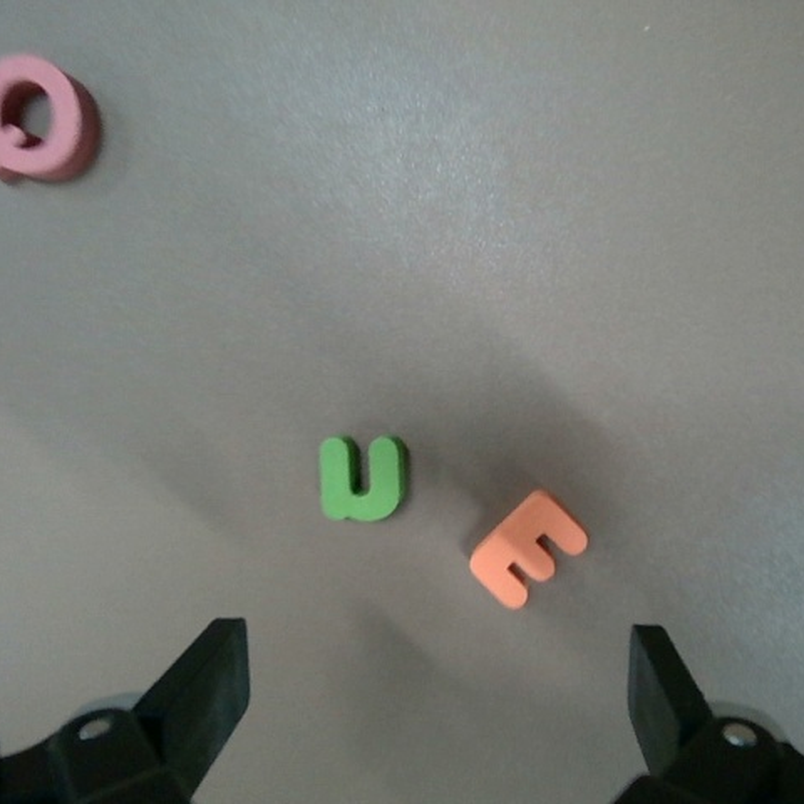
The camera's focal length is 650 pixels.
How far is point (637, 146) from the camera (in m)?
0.176
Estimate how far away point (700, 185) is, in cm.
17.5
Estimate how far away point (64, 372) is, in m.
0.201
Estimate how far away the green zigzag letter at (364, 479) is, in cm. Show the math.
Real size ≈ 2.5 cm
Edges: (320, 479), (406, 479)
Size in pixels = 406 - 320 = 86 px
Depth = focal length · real size / size in pixels = 650 · 2.5 / 86 = 18.9 cm
